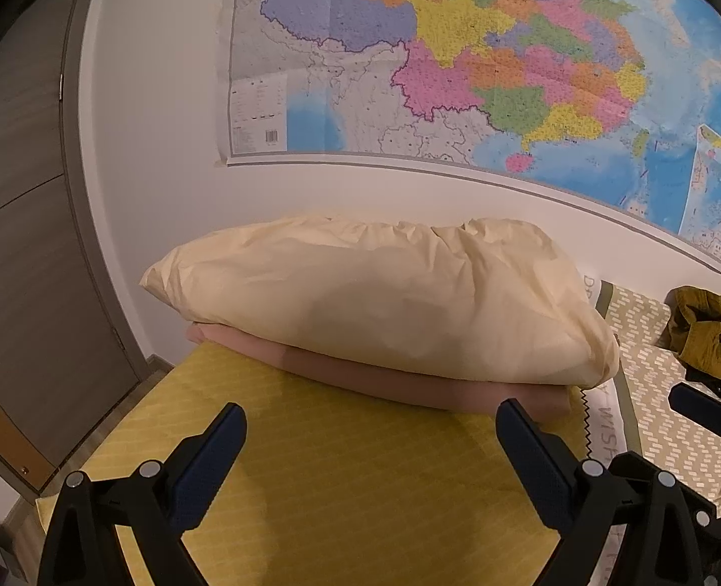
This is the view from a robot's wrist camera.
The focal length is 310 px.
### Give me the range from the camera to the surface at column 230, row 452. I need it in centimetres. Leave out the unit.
10.5

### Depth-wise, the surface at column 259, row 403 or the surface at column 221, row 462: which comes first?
surface at column 221, row 462

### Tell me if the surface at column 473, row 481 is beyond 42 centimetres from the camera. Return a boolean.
false

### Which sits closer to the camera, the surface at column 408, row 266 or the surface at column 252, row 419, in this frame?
surface at column 252, row 419

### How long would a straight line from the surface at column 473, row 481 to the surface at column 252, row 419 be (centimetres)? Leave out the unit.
17.9

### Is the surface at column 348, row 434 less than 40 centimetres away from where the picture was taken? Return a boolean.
true

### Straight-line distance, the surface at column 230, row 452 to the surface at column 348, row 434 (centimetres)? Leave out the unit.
12.9

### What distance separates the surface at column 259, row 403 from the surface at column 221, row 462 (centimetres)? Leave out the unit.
14.7

